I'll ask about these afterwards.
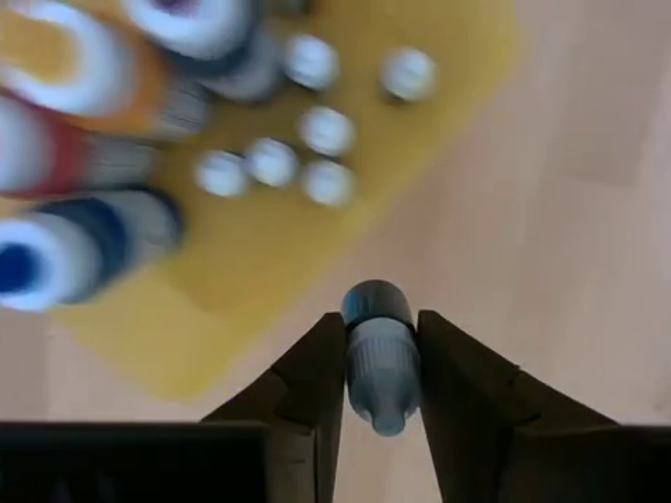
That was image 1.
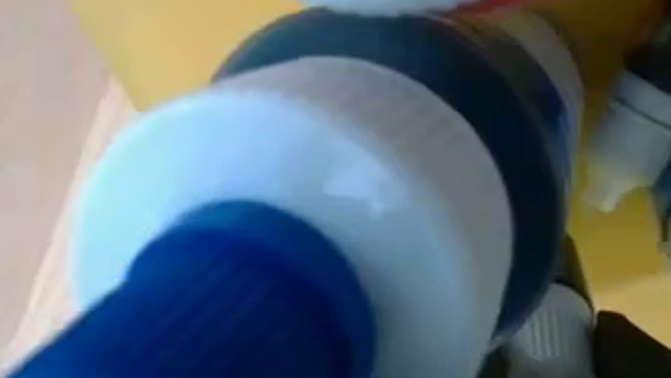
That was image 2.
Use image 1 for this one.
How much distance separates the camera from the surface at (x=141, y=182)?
Approx. 0.209 metres
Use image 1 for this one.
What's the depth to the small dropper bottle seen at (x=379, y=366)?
Approx. 0.090 metres
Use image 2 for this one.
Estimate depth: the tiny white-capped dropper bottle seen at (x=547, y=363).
Approx. 0.088 metres
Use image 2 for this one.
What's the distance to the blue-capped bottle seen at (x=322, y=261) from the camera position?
Approx. 0.043 metres
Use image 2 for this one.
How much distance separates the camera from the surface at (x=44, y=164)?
Approx. 0.161 metres
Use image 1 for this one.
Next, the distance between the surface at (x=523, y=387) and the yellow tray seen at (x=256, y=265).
Approx. 0.174 metres
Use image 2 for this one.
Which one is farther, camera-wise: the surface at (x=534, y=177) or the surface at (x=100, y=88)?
The surface at (x=100, y=88)
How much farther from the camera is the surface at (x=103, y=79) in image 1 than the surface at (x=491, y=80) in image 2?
0.060 metres
